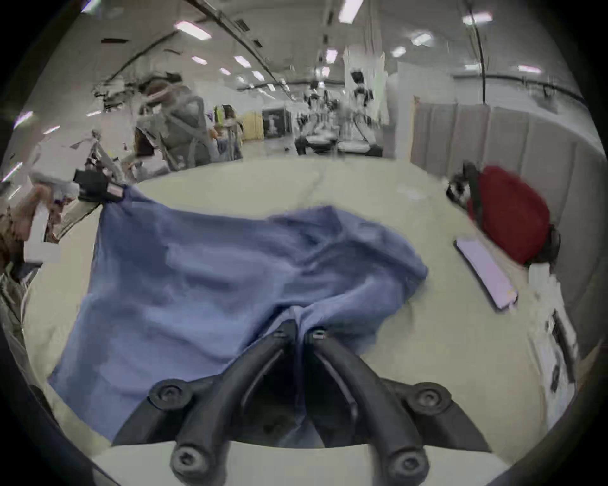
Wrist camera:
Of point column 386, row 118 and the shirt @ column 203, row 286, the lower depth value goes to the shirt @ column 203, row 286.
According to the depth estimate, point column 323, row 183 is 49.2 centimeters from the camera.
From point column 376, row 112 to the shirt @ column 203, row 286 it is 344.1 centimeters.
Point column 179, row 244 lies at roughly 21.3 centimeters from the camera.
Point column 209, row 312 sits 16.2 centimeters from the camera.
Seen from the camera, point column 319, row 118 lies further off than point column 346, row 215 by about 272.7 centimeters.
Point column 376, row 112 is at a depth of 238.6 centimeters.
